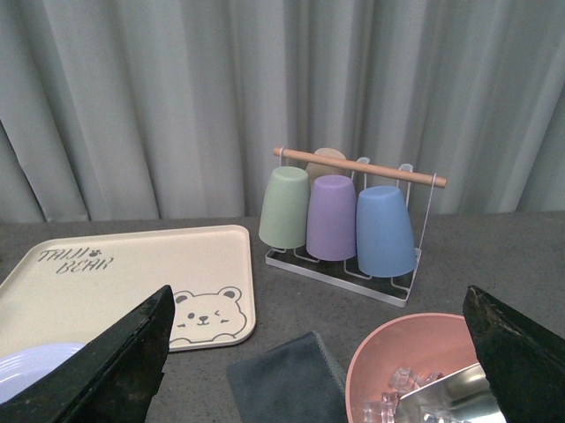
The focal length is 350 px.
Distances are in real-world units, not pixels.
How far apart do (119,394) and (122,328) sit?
0.014 meters

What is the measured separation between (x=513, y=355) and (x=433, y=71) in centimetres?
64.6

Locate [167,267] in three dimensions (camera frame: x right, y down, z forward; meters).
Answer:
(-0.193, 0.086, 0.583)

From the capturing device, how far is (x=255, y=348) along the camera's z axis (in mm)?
442

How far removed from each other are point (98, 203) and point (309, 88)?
472mm

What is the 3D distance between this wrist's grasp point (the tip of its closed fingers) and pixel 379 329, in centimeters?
27.0

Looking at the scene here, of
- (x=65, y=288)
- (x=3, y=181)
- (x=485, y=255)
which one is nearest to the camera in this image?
(x=65, y=288)

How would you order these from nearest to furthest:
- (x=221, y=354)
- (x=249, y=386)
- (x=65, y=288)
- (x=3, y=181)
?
1. (x=249, y=386)
2. (x=221, y=354)
3. (x=65, y=288)
4. (x=3, y=181)

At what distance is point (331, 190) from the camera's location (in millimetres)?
467

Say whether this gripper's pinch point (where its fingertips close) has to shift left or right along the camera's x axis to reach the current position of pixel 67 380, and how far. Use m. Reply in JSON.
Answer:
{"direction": "left", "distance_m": 0.049}

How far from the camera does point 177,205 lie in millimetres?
711

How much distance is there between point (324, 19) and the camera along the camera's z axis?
22.47 inches

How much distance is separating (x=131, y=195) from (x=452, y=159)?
0.624 m

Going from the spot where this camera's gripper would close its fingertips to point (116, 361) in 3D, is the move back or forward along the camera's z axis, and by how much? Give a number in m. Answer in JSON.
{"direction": "back", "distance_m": 0.027}

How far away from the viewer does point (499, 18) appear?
1.792ft

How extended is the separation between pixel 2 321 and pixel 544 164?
3.179 feet

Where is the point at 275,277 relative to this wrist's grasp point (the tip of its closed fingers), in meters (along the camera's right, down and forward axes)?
(-0.020, 0.075, 0.459)

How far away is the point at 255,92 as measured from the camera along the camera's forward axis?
62.0 centimetres

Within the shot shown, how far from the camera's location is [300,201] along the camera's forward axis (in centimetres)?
49.7

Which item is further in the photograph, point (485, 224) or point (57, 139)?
point (485, 224)

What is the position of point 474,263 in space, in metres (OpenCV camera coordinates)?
(0.319, 0.079, 0.583)

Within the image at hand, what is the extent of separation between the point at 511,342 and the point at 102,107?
0.653m

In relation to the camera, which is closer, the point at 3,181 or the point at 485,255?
the point at 485,255

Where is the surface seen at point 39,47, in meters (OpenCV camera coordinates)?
(-0.396, -0.274, 0.565)

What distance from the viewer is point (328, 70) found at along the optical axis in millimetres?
605

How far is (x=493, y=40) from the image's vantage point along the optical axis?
559mm

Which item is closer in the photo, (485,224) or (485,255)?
(485,255)
